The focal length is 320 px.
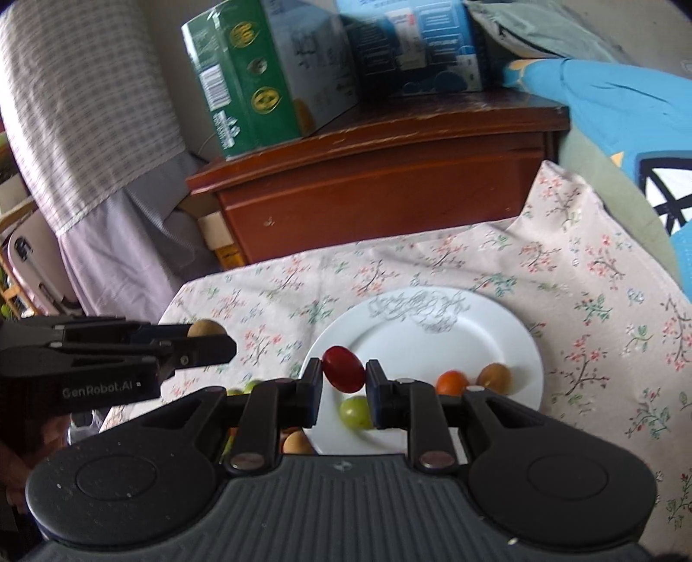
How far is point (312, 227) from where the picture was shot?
0.43 meters

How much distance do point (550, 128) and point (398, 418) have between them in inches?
14.38

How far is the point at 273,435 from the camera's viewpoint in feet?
0.22

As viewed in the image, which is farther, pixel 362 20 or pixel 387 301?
pixel 362 20

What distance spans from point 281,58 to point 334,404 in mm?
354

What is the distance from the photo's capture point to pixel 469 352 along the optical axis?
0.26 metres

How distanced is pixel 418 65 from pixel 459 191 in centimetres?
27.9

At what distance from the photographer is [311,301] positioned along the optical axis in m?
0.38

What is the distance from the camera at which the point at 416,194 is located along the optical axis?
0.38 meters

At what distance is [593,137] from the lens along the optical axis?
0.725ft

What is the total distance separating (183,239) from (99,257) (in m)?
0.20

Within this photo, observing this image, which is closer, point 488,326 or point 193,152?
point 488,326

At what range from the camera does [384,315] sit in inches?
12.56

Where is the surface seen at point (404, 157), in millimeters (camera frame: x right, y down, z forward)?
(73, -155, 346)

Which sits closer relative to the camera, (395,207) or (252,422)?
(252,422)

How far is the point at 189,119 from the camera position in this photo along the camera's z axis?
0.69 meters

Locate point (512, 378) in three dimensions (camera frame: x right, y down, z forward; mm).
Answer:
(136, 70, 224)

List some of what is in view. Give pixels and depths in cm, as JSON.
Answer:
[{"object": "brown fruit", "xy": [495, 377], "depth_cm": 21.1}, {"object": "white plate", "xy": [454, 341], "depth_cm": 27.8}, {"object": "green grape", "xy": [355, 412], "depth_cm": 22.4}, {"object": "dark red fruit", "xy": [343, 369], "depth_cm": 13.8}, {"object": "small orange fruit", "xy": [452, 382], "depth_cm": 21.6}]
